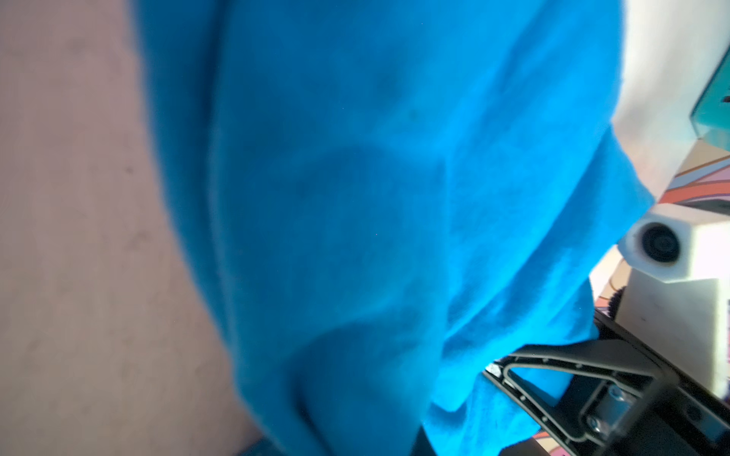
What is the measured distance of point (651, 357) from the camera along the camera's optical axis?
0.13 metres

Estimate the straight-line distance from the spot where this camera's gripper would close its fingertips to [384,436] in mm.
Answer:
35

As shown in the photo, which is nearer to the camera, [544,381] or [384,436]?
[384,436]

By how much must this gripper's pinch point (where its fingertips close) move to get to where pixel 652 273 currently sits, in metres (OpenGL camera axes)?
(0.153, 0.026, -0.042)

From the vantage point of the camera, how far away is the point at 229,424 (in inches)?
3.04

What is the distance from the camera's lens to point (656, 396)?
13.3 centimetres

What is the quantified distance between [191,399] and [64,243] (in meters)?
0.05

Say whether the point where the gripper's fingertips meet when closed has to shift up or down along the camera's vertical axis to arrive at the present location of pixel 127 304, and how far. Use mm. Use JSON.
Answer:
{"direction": "up", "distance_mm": 37}

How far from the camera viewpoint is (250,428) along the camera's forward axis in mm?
83

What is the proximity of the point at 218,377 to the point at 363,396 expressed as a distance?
3.9 centimetres

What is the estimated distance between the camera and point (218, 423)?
7.4 centimetres

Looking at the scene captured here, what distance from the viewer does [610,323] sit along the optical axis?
146 mm

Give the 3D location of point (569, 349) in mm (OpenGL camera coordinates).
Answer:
(108, -62, -136)

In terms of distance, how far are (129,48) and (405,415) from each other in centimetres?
9.4

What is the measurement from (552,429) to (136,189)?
0.21m

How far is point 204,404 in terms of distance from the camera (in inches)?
2.71

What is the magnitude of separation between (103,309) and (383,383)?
0.222ft

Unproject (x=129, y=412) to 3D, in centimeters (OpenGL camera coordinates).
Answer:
(-5.4, -4.0, -5.8)

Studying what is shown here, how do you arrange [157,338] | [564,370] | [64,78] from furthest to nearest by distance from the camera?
[564,370] > [157,338] > [64,78]

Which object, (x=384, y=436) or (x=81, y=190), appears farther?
(x=384, y=436)

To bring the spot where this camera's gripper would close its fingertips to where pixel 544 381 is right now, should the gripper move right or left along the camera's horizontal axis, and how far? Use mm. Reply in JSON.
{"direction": "right", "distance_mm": 102}

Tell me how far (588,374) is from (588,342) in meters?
0.01

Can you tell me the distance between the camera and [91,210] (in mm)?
40

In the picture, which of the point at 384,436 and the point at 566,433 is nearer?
the point at 384,436

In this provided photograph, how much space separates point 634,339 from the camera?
13.9 cm

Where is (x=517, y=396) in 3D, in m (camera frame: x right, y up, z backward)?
(0.085, -0.091, -0.144)

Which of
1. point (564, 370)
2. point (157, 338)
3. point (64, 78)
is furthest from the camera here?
point (564, 370)
